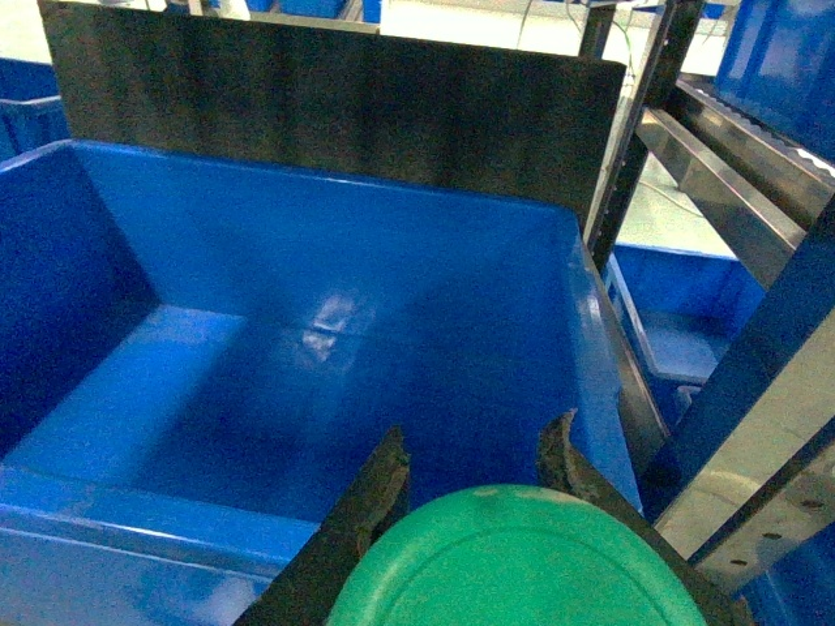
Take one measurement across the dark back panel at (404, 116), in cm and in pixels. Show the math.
Actual span ~ 46.8 cm
Opposite edges: (54, 66), (604, 145)
Apparent span = sqrt((604 - 54)**2 + (145 - 66)**2) = 556 px
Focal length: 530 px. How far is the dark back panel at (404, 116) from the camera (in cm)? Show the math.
Depth = focal length * actual span / apparent span = 530 * 46.8 / 556 = 44.6 cm
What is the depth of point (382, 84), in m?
0.413
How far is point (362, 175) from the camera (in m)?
0.451
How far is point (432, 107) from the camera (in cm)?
41.6
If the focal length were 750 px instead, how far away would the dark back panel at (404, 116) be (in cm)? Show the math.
Depth = focal length * actual span / apparent span = 750 * 46.8 / 556 = 63.1 cm
